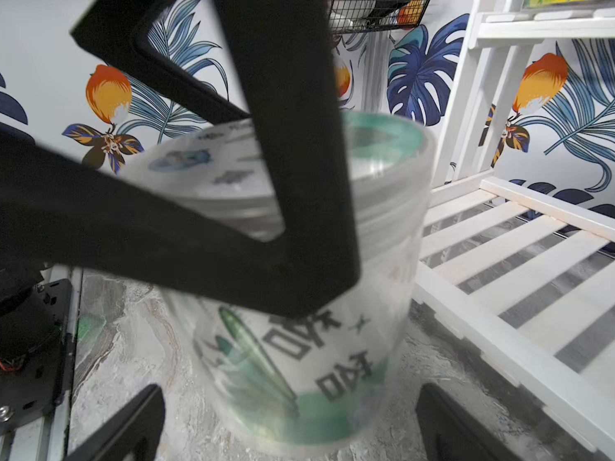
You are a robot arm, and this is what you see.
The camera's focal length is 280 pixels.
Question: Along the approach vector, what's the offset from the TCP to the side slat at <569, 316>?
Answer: 8.2 centimetres.

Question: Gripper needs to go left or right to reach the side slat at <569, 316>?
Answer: Right.

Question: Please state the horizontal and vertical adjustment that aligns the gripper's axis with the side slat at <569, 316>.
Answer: Right by 18.0 centimetres, then down by 3.4 centimetres.

